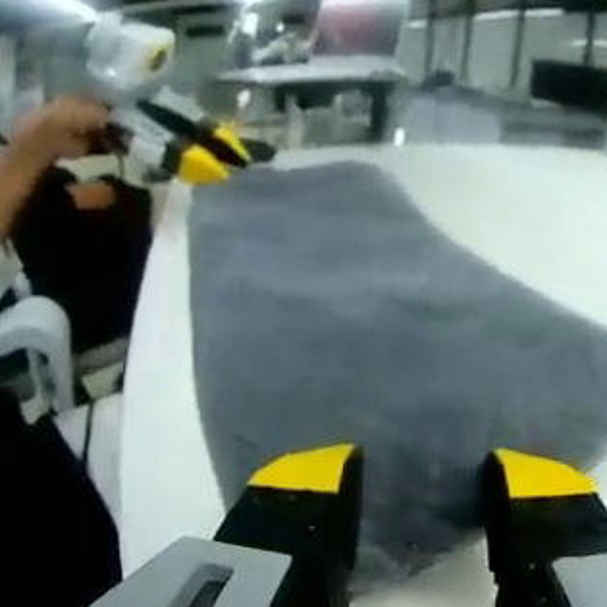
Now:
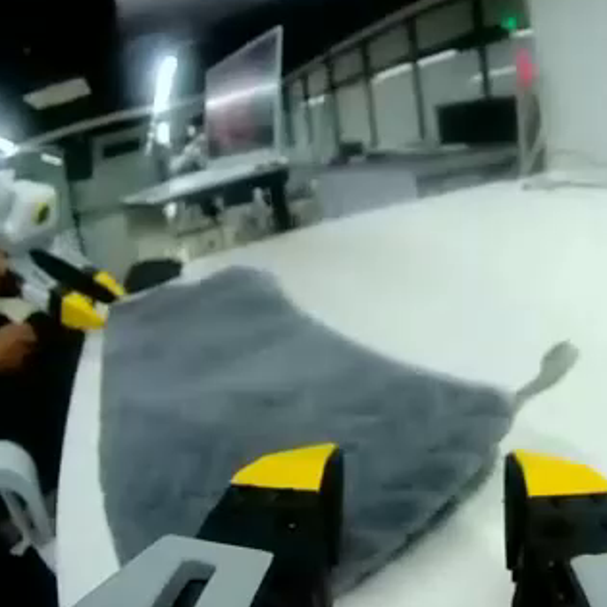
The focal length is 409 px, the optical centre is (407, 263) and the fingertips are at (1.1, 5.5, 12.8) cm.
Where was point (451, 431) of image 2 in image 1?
out of view
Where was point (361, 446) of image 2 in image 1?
[526, 375]
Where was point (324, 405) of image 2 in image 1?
[479, 325]
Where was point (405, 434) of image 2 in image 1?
[570, 372]
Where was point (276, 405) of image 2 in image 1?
[424, 314]
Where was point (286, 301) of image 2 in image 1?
[416, 209]
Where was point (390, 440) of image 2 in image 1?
[554, 375]
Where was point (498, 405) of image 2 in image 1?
out of view
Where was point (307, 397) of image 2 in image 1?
[456, 313]
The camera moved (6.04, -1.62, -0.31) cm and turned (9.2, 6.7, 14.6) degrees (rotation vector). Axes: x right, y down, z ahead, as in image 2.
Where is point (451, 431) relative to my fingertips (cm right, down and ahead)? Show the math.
Same point in image 1: out of view, so can't triangulate
Depth ≈ 14.7 cm
Right of the camera ≈ 1.7 cm
Down from the camera ≈ 6.5 cm
Offset = (right, down, depth) − fingertips = (1.7, 6.5, 14.7) − (1.1, 5.5, 12.8) = (0.6, 1.0, 1.9) cm
Between the fingers? no
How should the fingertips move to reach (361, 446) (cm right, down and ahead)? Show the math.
Same point in image 1: (526, 375)
Lens distortion: too large to triangulate
Depth ≈ 15.0 cm
Right of the camera ≈ -1.8 cm
Down from the camera ≈ 7.3 cm
Offset = (right, down, depth) − fingertips = (-1.8, 7.3, 15.0) − (1.1, 5.5, 12.8) = (-2.9, 1.8, 2.2) cm
Between the fingers? no
